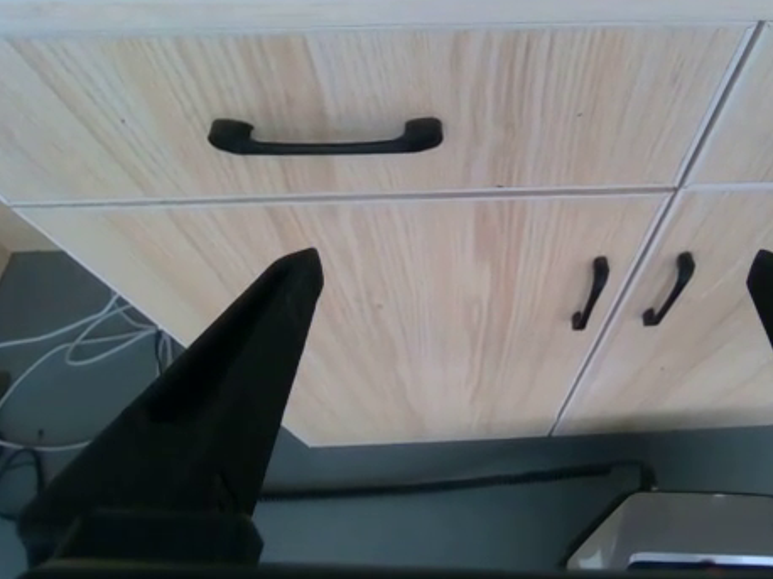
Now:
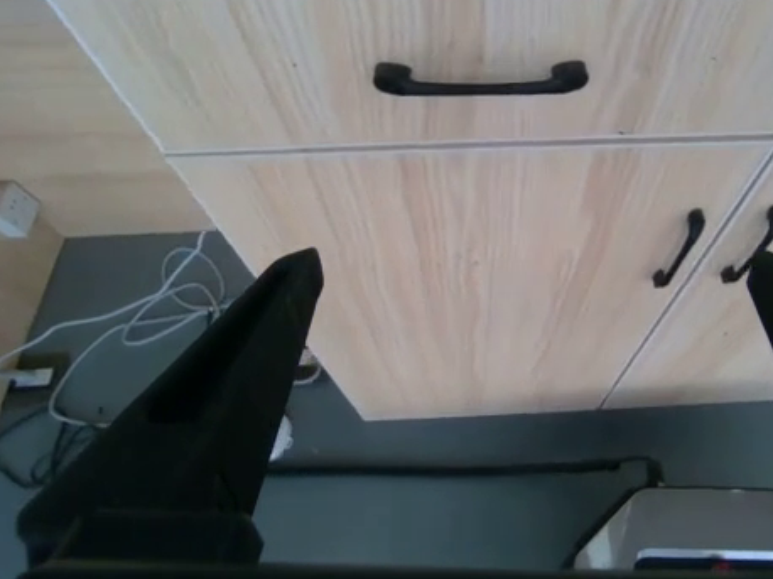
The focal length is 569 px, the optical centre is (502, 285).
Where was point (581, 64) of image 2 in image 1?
[435, 121]
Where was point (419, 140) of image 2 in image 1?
[283, 193]
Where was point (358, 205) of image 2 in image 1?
[237, 252]
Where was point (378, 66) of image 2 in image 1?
[215, 123]
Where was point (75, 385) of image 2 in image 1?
[14, 407]
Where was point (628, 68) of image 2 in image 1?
[488, 125]
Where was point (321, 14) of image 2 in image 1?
[135, 72]
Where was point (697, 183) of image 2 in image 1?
[594, 233]
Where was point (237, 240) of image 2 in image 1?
[117, 285]
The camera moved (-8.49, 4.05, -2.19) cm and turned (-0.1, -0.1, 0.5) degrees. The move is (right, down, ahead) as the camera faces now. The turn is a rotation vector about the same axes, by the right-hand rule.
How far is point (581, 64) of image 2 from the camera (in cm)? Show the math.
In image 1: (435, 121)
Lens distortion: small
Corrected for the turn = (435, 121) rotated by (0.1, 0.1, -0.5) degrees = (435, 121)
Shift in x = 435 - 581 = -146 px
Pixels from centre = 435 - 502 = -67 px
Depth = (focal length * move right - pixels from centre * move ahead) / shift = (569 * (-8.49) - (-67) * (-2.19)) / (-146) = (-4830.81 - 146.73) / (-146) = -4977.54 / (-146) = 34.1 cm
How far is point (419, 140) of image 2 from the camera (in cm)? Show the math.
In image 1: (283, 193)
Lens distortion: small
Corrected for the turn = (283, 193) rotated by (0.1, 0.1, -0.5) degrees = (283, 194)
Shift in x = 283 - 419 = -136 px
Pixels from centre = 283 - 502 = -219 px
Depth = (focal length * move right - pixels from centre * move ahead) / shift = (569 * (-8.49) - (-219) * (-2.19)) / (-136) = (-4830.81 - 479.61) / (-136) = -5310.42 / (-136) = 39.0 cm
